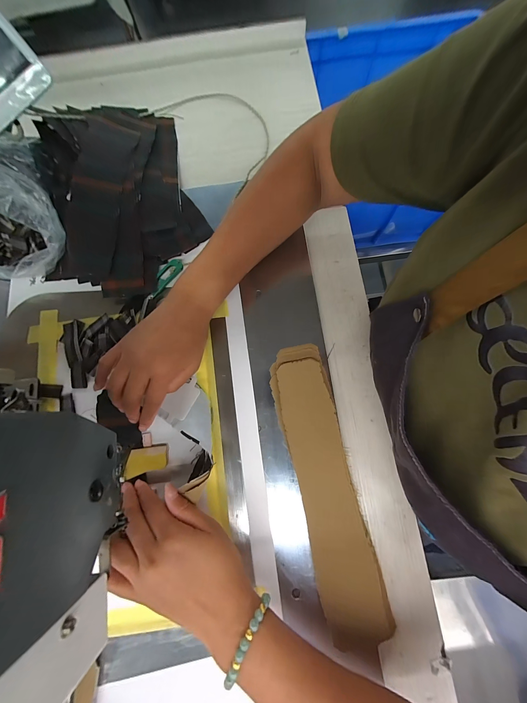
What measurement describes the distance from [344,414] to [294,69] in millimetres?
619

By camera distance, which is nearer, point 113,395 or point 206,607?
point 206,607

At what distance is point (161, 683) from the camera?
0.276 meters

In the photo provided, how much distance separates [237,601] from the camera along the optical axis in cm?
21.6

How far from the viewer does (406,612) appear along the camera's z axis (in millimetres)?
266

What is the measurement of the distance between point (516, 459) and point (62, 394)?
444mm

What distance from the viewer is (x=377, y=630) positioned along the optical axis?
252mm

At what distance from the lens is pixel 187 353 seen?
0.929 feet

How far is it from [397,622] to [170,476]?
0.286 m

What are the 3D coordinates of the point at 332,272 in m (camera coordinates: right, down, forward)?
(0.097, -0.111, 0.354)

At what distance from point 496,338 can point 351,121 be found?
0.218 m

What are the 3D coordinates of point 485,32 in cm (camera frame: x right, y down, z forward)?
(13.6, -19.5, 15.4)

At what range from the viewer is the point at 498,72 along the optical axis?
14.6 cm

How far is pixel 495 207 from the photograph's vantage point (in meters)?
0.157

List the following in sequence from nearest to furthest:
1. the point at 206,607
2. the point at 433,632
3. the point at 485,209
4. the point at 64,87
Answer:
the point at 485,209 → the point at 206,607 → the point at 433,632 → the point at 64,87

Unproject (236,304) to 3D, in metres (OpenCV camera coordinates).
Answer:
(-0.036, -0.062, 0.337)

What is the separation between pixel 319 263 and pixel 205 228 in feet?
0.563

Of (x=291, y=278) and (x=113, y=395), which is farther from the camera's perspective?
(x=291, y=278)

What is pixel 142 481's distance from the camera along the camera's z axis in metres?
0.280

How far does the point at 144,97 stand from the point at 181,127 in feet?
0.584

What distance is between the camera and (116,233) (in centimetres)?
32.8

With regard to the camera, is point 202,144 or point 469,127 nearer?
point 469,127

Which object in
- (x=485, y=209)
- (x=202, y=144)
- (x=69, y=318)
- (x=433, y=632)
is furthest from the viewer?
(x=202, y=144)
